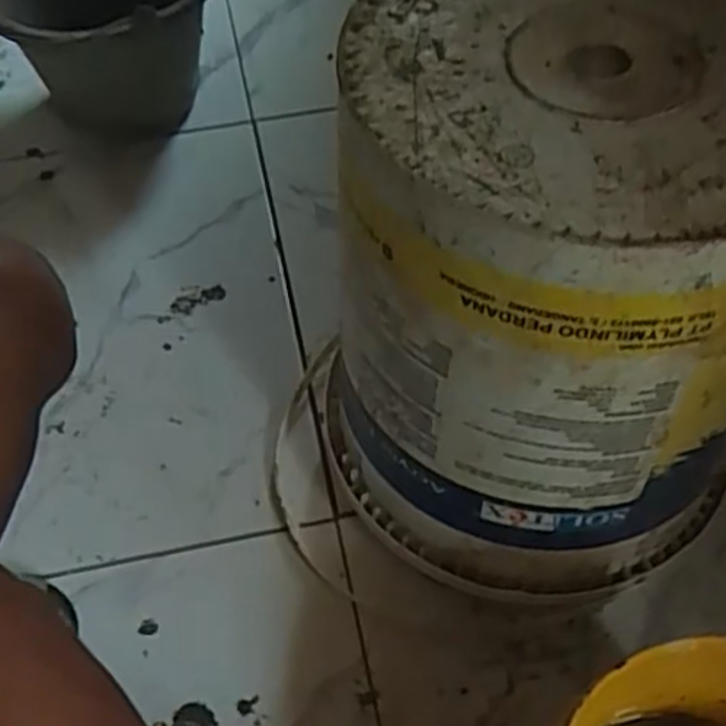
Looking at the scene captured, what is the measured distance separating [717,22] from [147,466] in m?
0.527

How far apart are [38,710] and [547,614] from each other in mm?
416

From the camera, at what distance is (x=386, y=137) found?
0.401 metres

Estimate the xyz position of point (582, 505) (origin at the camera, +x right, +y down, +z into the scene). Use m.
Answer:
(0.132, 0.086, 0.527)

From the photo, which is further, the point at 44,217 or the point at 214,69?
the point at 214,69

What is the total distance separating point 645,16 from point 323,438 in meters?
0.416

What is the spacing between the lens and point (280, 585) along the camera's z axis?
2.198 ft

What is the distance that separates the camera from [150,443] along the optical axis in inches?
29.12

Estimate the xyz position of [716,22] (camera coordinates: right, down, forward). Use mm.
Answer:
(183, -176, 452)

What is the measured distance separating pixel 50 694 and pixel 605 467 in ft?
1.028

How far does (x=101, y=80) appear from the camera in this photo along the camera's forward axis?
2.803 feet

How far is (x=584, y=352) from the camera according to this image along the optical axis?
1.356 ft

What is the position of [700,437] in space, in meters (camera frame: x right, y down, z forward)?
(0.190, 0.042, 0.495)

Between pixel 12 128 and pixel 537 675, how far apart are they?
31.67 inches

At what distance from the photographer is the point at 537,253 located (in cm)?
36.9

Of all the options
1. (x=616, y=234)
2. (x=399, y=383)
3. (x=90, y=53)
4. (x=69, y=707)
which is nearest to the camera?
(x=69, y=707)

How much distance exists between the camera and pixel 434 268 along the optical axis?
41.3cm

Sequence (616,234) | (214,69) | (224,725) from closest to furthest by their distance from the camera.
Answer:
(616,234) → (224,725) → (214,69)

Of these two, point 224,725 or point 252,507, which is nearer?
point 224,725

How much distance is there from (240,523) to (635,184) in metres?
0.435

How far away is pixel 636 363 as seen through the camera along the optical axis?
41.8 centimetres

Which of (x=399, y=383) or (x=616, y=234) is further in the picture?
(x=399, y=383)

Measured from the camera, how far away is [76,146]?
3.076 ft
